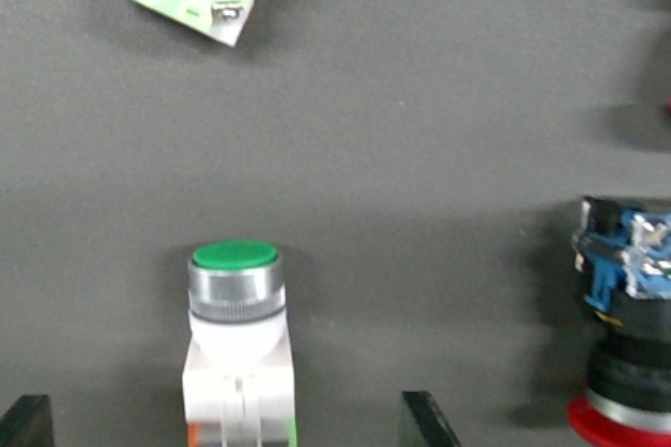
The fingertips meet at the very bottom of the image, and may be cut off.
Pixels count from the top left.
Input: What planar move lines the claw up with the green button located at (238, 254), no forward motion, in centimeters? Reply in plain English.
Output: Needs 0.2 cm to the right and 4.8 cm up to point at the green button located at (238, 254).
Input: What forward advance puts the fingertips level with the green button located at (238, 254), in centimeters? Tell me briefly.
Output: About 1.4 cm.
